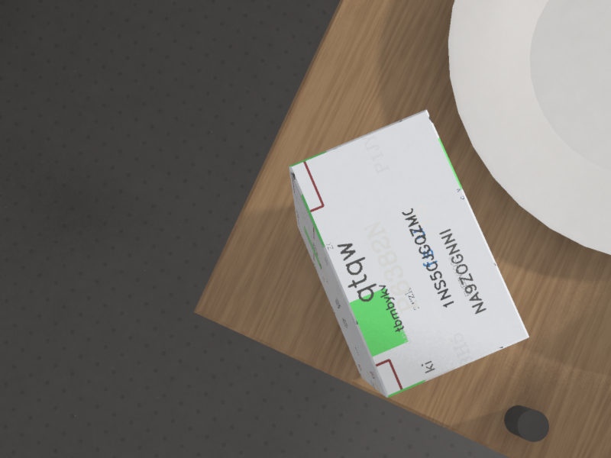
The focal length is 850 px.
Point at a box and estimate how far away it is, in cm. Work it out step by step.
Pixel: (402, 256)
Edge pixels: (352, 139), (451, 370)
Size in the image = sqrt((451 - 352)^2 + (370 - 139)^2) = 251 px
True size: about 9.1 cm
Depth = focal length * true size / size in the image = 850 * 9.1 / 251 = 30.8 cm
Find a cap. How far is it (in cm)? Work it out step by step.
Pixel: (526, 423)
Edge pixels: (520, 437), (533, 409)
Size in the image = sqrt((533 - 520)^2 + (437 - 409)^2) = 31 px
True size: about 1.6 cm
Depth = focal length * true size / size in the image = 850 * 1.6 / 31 = 43.9 cm
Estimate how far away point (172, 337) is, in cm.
124.5
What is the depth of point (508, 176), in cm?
45.9
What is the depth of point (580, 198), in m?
0.465
